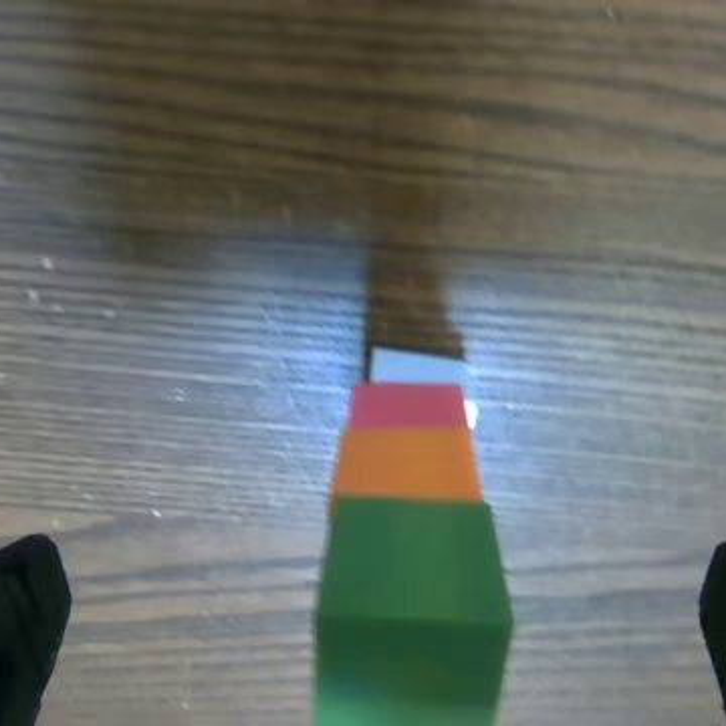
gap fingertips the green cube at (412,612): 1.6 centimetres
